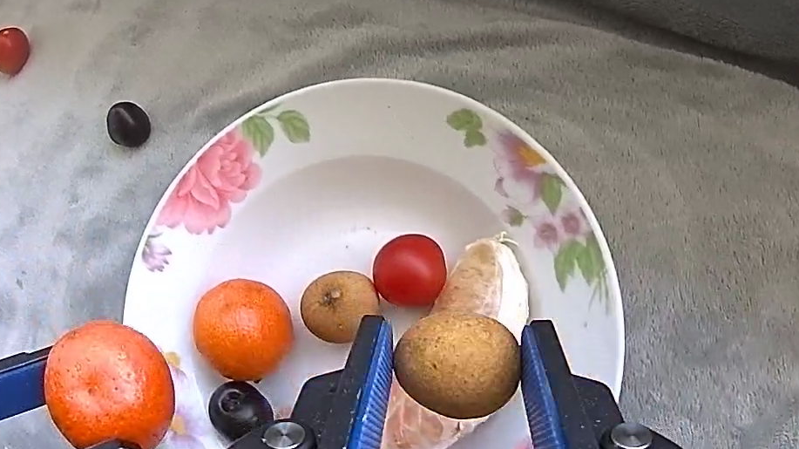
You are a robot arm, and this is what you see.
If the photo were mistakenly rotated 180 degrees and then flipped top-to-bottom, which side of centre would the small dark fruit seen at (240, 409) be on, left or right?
right
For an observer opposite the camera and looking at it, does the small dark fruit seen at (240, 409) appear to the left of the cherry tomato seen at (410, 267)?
no
